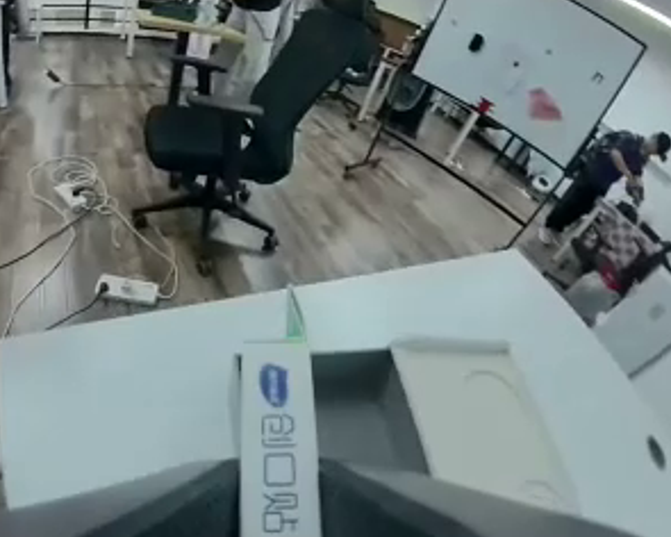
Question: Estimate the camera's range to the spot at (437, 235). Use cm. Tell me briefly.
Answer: About 243.0 cm.

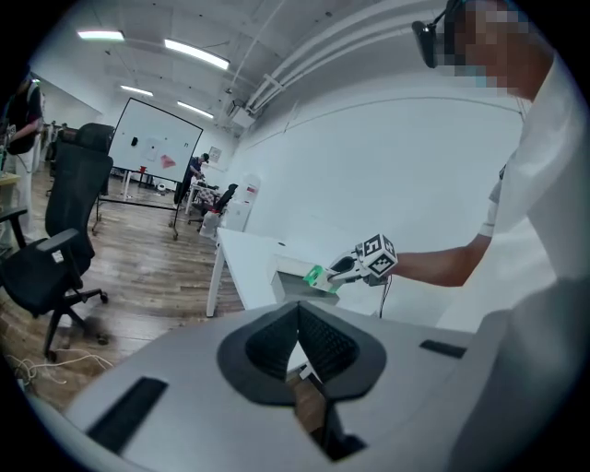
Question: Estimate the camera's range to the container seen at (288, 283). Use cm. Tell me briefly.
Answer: About 47.5 cm.

